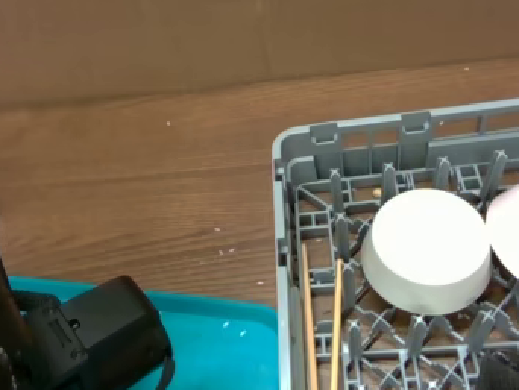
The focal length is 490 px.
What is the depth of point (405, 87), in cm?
67.1
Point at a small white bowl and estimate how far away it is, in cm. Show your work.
Position in the image: (427, 242)
Endpoints: (361, 252), (489, 252)
Span in pixels = 489 - 361 = 128 px
Actual span ≈ 10.8 cm
Depth = focal length · actual span / span in pixels = 490 · 10.8 / 128 = 41.3 cm
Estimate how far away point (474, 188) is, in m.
0.547
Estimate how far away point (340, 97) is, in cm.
68.5
